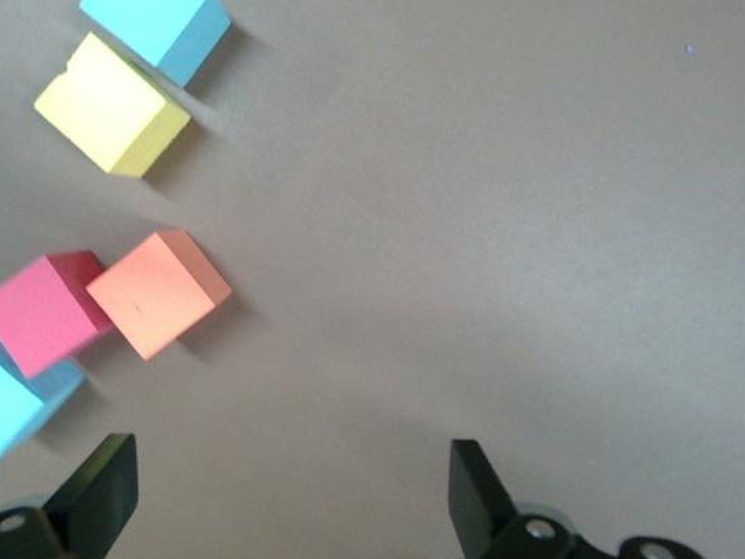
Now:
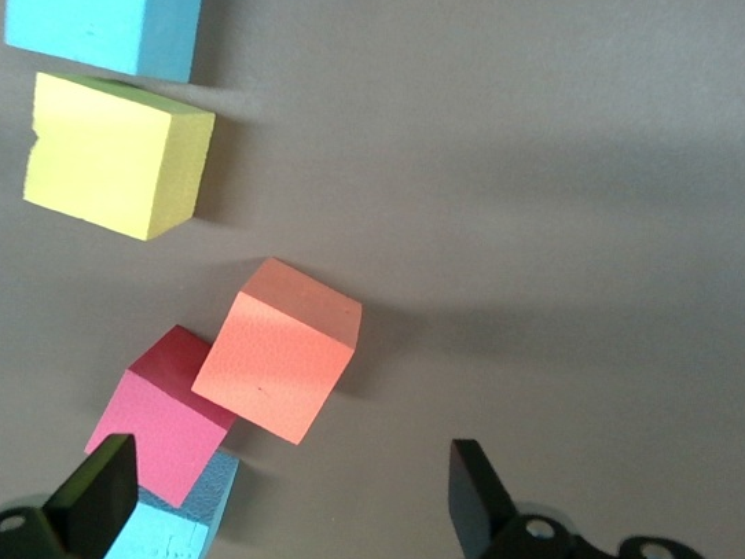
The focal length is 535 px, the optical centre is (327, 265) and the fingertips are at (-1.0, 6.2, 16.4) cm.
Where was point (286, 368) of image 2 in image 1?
[162, 298]
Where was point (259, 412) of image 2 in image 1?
[128, 325]
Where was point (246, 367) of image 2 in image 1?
[134, 287]
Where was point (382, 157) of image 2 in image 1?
[288, 195]
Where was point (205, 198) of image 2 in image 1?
[156, 169]
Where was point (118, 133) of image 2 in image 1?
[125, 96]
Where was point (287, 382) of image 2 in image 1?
[158, 310]
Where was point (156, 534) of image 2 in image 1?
out of view
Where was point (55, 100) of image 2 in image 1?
[92, 54]
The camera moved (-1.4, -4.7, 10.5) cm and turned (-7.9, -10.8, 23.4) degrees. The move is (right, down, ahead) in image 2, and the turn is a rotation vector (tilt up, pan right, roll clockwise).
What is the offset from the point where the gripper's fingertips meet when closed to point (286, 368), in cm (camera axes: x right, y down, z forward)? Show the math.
Match in image 1: (162, 298)
Lens distortion: small
Corrected for the turn = (162, 298) rotated by (7.9, 10.8, -23.4) degrees = (276, 266)
Parallax in y = 266 − 368 = -102 px
Pixels from centre = 266 − 265 = 1 px
Depth = (focal length × move down − pixels from centre × move ahead) ÷ parallax = (535 × (-4.7) − 1 × 10.5) ÷ (-102) = (-2514.5 − 10.5) ÷ (-102) = -2525 ÷ (-102) = 24.8 cm
Right of the camera = (x − centre x) × depth ÷ focal length = (286 − 327) × 24.8 ÷ 535 = -1.9 cm
Down from the camera = (y − centre y) × depth ÷ focal length = (368 − 265) × 24.8 ÷ 535 = 4.8 cm
From the fingertips = (right, down, depth) − fingertips = (-1.9, 4.8, 24.8) − (-1.0, 6.2, 16.4) = (-0.9, -1.4, 8.4) cm
Would the fingertips close on that exact spot? no
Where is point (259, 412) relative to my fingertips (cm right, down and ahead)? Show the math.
Match in image 1: (128, 325)
Lens distortion: small
Corrected for the turn = (128, 325) rotated by (7.9, 10.8, -23.4) degrees = (259, 302)
Parallax in y = 302 − 412 = -110 px
Pixels from centre = 302 − 265 = 37 px
Depth = (focal length × move down − pixels from centre × move ahead) ÷ parallax = (535 × (-4.7) − 37 × 10.5) ÷ (-110) = (-2514.5 − 388.5) ÷ (-110) = -2903 ÷ (-110) = 26.4 cm
Right of the camera = (x − centre x) × depth ÷ focal length = (259 − 327) × 26.4 ÷ 535 = -3.4 cm
Down from the camera = (y − centre y) × depth ÷ focal length = (412 − 265) × 26.4 ÷ 535 = 7.3 cm
From the fingertips = (right, down, depth) − fingertips = (-3.4, 7.3, 26.4) − (-1.0, 6.2, 16.4) = (-2.4, 1.1, 10.0) cm
Would the fingertips close on that exact spot? no
